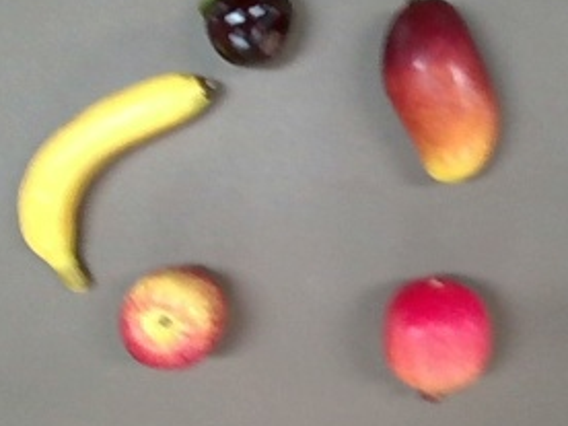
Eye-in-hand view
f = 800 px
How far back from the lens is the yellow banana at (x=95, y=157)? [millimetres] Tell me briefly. 585 mm from the camera.
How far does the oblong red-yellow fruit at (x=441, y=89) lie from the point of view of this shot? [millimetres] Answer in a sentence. Its depth is about 513 mm.
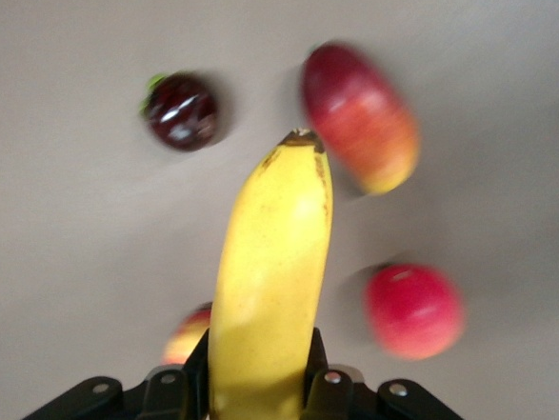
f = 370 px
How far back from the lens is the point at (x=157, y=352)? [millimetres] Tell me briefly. 385 mm from the camera.
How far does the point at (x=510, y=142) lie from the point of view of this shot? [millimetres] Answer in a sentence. Its depth is about 311 mm.
